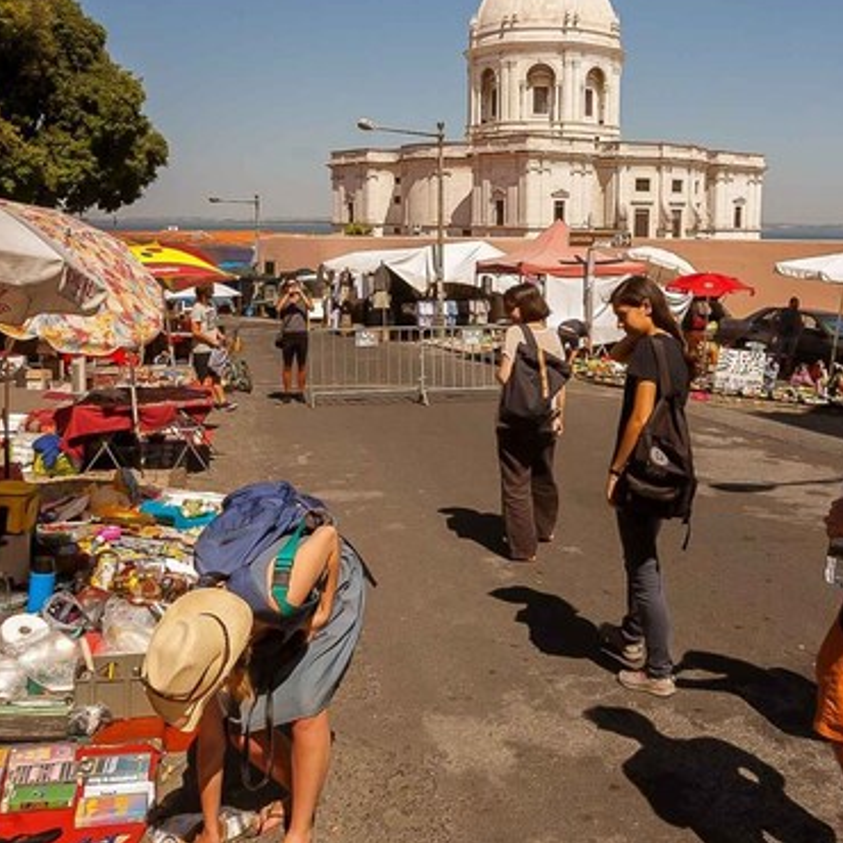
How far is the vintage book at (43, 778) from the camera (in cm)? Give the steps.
Opposite edges: (3, 782), (78, 782)
Real size ~ 30.8 cm
Apparent size = 78 - 3 = 75 px
Focal length ~ 1020 px
Distance from the camera = focal length * real size / apparent size = 1020 * 30.8 / 75 = 418.9 cm
